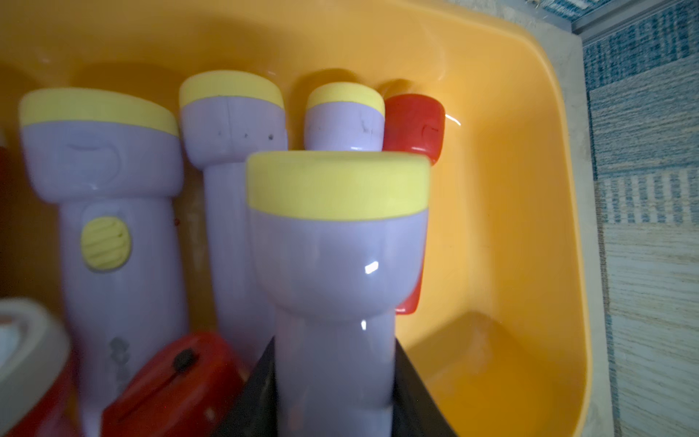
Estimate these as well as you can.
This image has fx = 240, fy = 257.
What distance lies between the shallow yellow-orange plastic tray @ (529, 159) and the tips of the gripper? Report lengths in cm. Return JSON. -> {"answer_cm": 17.9}
